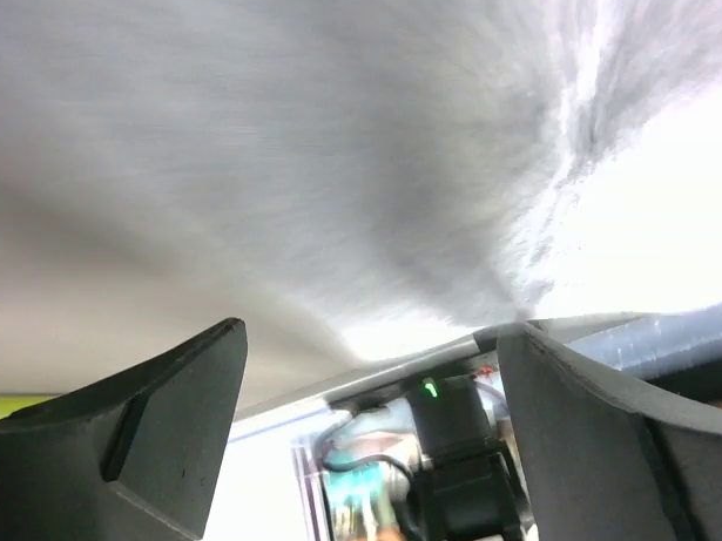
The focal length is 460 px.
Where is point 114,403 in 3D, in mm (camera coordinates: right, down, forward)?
(-43, 23, 80)

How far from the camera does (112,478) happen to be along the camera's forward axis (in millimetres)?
74

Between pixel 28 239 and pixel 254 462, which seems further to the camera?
pixel 254 462

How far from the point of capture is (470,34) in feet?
0.320

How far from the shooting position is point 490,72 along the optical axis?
107 mm

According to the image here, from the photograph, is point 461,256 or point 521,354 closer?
point 521,354

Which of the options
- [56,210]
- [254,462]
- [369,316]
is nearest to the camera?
[56,210]

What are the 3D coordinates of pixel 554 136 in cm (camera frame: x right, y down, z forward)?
(5.7, -3.9, 13.2)

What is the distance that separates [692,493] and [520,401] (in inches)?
2.62

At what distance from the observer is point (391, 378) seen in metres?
0.392

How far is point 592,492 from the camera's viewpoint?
0.274 feet

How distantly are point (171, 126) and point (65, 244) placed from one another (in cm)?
5.7

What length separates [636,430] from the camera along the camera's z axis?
69mm

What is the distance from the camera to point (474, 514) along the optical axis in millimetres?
317

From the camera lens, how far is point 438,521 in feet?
1.057

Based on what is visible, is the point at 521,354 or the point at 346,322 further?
the point at 346,322

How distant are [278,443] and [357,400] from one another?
191 mm

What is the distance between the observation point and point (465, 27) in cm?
9.6

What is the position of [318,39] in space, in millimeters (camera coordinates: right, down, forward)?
(-9, -47, 92)

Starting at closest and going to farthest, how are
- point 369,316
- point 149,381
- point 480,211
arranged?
1. point 149,381
2. point 480,211
3. point 369,316

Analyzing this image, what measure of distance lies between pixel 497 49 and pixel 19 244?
5.30 inches

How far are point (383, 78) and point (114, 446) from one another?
9.1cm

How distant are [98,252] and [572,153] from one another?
149mm
